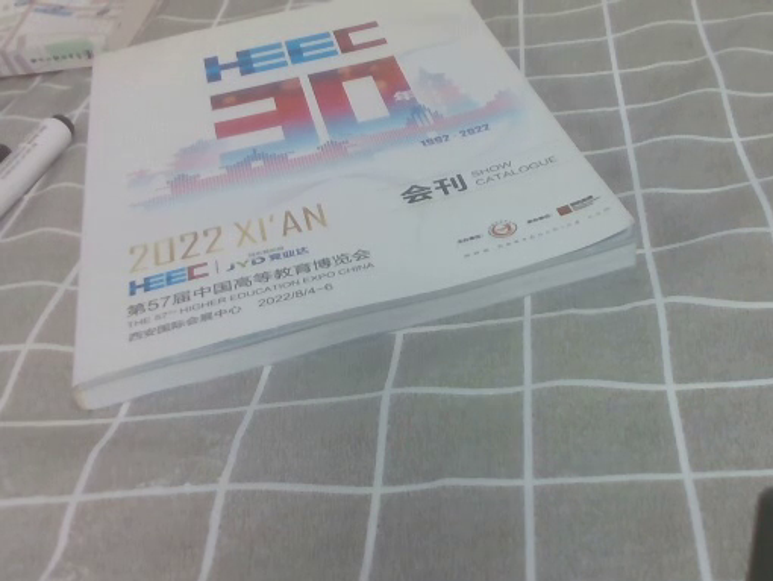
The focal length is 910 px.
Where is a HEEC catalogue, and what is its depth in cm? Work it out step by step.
Location: (335, 182)
Edge pixels: (81, 236), (552, 113)
Apparent size = √((552 − 81)² + (236 − 113)²) = 487 px
Real size ≈ 20.2 cm
Depth = focal length × real size ÷ apparent size = 910 × 20.2 ÷ 487 = 37.7 cm
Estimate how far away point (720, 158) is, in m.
0.37
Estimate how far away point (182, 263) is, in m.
0.35
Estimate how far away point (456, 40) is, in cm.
44.9
